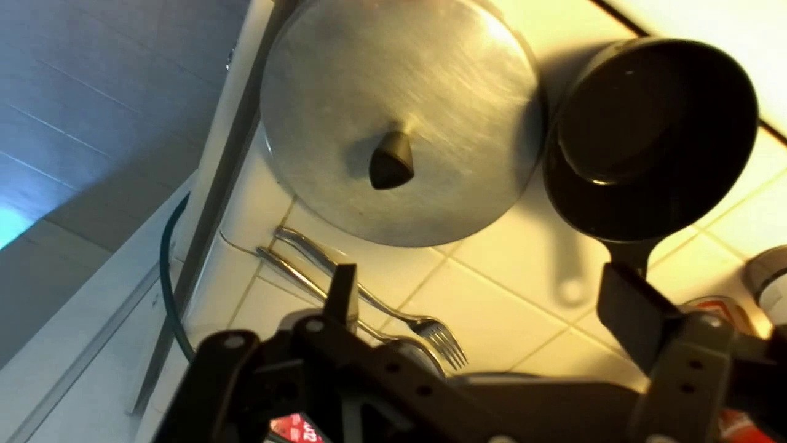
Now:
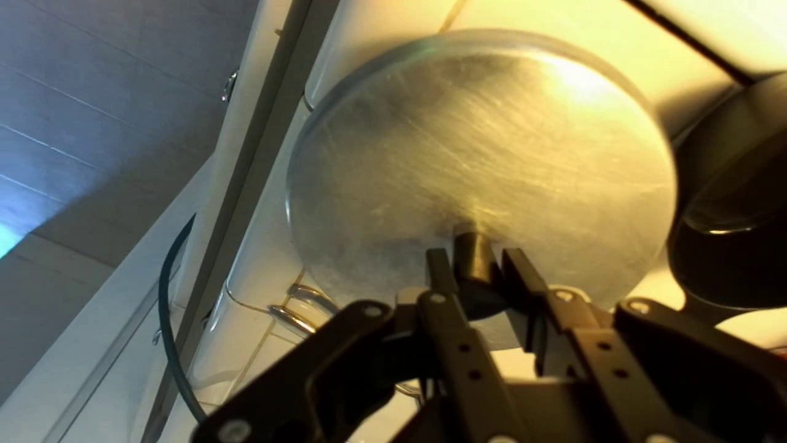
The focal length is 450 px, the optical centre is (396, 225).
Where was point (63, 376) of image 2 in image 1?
[66, 339]
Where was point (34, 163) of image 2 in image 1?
[49, 150]
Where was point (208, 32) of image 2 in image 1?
[222, 29]
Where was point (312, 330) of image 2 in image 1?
[295, 272]
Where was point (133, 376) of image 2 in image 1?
[132, 344]
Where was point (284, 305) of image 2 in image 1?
[270, 247]
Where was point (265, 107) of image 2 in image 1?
[262, 67]
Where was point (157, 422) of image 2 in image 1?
[152, 380]
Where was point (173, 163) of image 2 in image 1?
[183, 154]
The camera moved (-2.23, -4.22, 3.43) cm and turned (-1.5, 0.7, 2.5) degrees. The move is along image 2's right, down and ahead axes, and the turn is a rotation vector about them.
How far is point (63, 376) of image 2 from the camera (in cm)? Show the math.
Match in image 1: (66, 339)
Lens distortion: small
With the camera's turn undone = (66, 339) rotated by (1.5, -0.7, -2.5) degrees = (65, 342)
Shift in y = 342 − 376 = -34 px
Pixels from centre = 342 − 225 = 117 px
Depth = (focal length × move down − pixels from centre × move ahead) ÷ shift = (450 × (-4.22) − 117 × 3.43) ÷ (-34) = (-1899 − 401.31) ÷ (-34) = -2300.31 ÷ (-34) = 67.7 cm
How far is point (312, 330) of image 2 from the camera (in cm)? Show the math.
Match in image 1: (295, 272)
Lens distortion: small
With the camera's turn undone = (295, 272) rotated by (1.5, -0.7, -2.5) degrees = (291, 265)
Shift in y = 265 − 330 = -65 px
Pixels from centre = 265 − 225 = 40 px
Depth = (focal length × move down − pixels from centre × move ahead) ÷ shift = (450 × (-4.22) − 40 × 3.43) ÷ (-65) = (-1899 − 137.2) ÷ (-65) = -2036.2 ÷ (-65) = 31.3 cm
